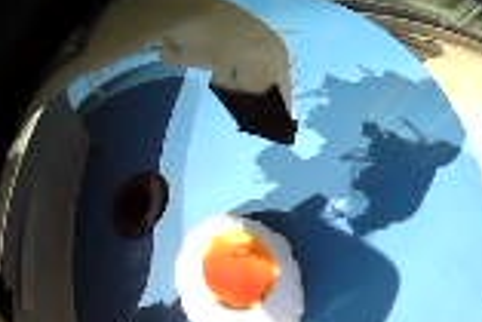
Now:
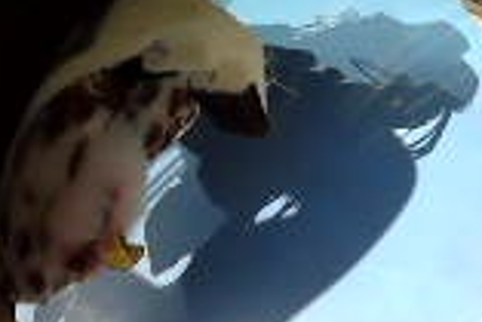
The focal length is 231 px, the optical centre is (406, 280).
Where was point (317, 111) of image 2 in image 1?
hidden
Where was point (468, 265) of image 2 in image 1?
out of view
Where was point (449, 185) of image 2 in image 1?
out of view
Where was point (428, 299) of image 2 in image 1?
out of view
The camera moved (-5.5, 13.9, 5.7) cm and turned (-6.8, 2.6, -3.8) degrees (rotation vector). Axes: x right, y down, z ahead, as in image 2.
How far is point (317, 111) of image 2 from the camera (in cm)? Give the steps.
Same point in image 1: hidden, so can't triangulate
Estimated depth ≈ 17.2 cm
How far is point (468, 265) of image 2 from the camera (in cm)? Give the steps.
Same point in image 1: out of view, so can't triangulate
Estimated depth ≈ 29.9 cm
